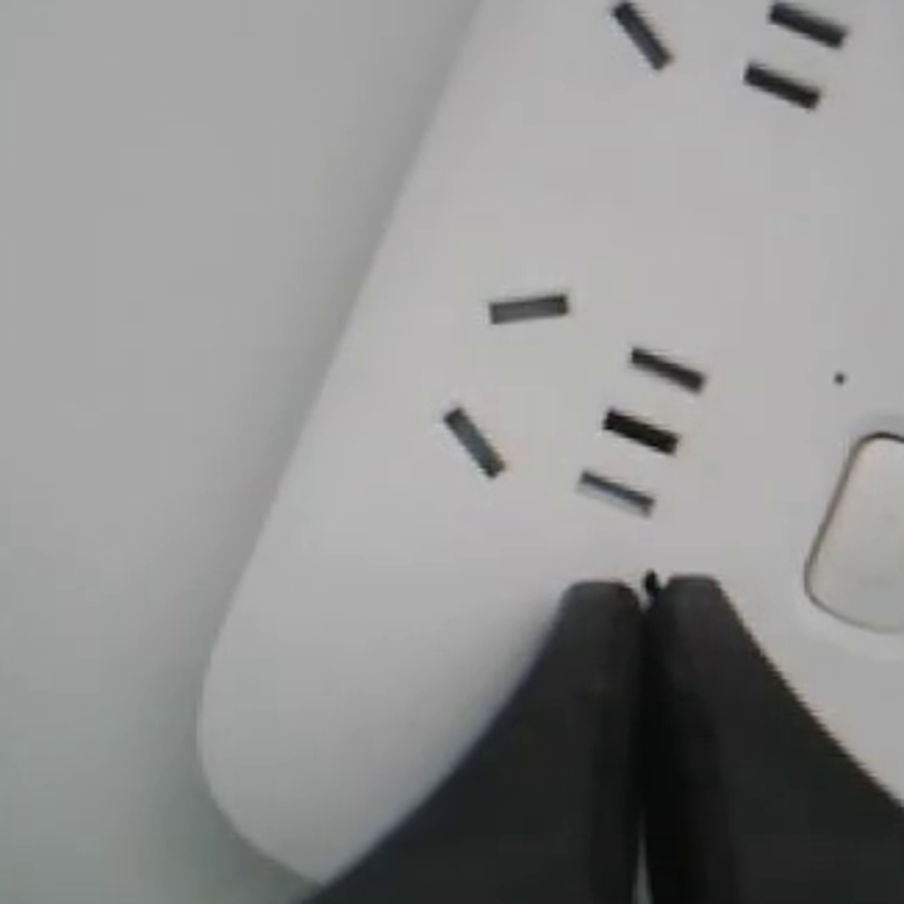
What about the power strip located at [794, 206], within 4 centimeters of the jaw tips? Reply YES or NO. NO
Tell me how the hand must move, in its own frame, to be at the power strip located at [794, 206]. 1.5 centimeters right, then 4.0 centimeters up, then 3.2 centimeters forward
